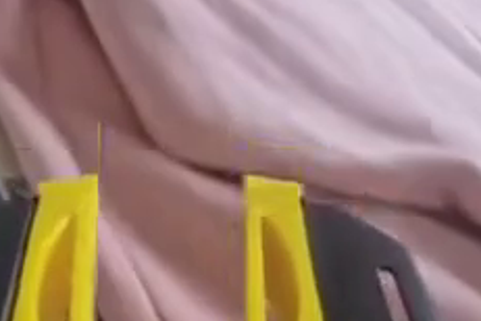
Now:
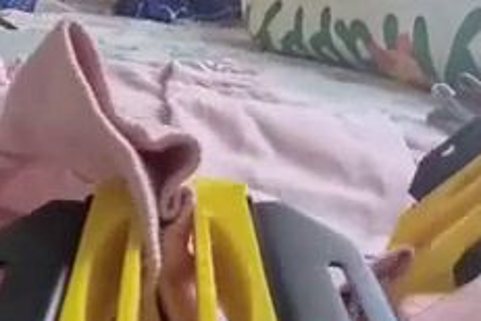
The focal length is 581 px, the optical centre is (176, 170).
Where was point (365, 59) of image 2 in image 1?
out of view
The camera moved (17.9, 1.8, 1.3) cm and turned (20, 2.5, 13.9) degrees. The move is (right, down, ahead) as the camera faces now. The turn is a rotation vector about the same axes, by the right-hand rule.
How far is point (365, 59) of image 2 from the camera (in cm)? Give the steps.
Same point in image 1: out of view, so can't triangulate
Depth by eye ≈ 136.9 cm
